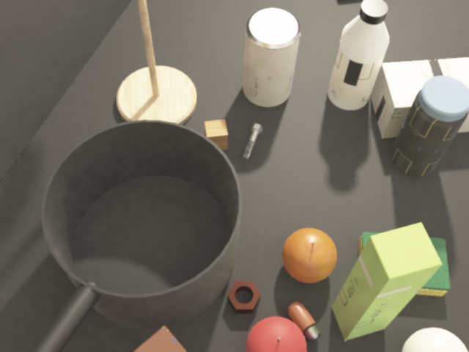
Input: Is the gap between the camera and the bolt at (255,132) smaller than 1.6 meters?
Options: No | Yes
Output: Yes
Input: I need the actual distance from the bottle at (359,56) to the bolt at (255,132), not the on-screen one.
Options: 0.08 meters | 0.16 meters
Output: 0.16 meters
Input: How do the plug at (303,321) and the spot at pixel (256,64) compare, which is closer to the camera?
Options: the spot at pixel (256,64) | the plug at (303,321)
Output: the plug at (303,321)
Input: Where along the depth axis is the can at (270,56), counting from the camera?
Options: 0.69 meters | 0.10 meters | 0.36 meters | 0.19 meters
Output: 0.69 meters
